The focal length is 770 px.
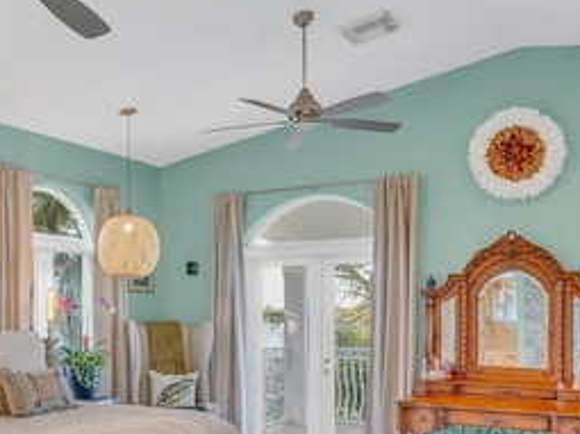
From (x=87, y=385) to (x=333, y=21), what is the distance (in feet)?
10.0

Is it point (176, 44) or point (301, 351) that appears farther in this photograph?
point (301, 351)

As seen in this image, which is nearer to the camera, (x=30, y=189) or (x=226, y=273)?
(x=30, y=189)

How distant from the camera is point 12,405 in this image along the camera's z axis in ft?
13.4

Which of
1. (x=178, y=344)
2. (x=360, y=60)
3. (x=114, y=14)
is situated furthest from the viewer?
(x=178, y=344)

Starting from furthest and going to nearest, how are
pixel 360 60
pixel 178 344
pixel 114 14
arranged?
pixel 178 344
pixel 360 60
pixel 114 14

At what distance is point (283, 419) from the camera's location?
22.5 feet

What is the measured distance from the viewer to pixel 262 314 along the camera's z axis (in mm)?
6924

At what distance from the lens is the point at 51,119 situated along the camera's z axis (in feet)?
18.6

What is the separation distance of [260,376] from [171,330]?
907 millimetres

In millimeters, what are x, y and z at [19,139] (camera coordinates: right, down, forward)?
(-2047, -583, 5745)

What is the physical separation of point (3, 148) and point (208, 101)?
1.55 meters

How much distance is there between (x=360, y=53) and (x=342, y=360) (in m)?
2.58

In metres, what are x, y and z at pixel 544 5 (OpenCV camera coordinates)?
(1.48, -1.23, 5.02)

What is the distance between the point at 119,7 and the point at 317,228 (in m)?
3.10

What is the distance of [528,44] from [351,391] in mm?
2986

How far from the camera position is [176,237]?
7178 mm

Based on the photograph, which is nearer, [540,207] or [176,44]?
[176,44]

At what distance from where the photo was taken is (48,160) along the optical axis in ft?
19.7

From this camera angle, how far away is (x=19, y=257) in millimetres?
5415

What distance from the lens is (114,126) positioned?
6074 mm

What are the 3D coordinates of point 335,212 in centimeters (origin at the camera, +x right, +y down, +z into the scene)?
(37, -2, 674)

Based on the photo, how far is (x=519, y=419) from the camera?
17.0 ft
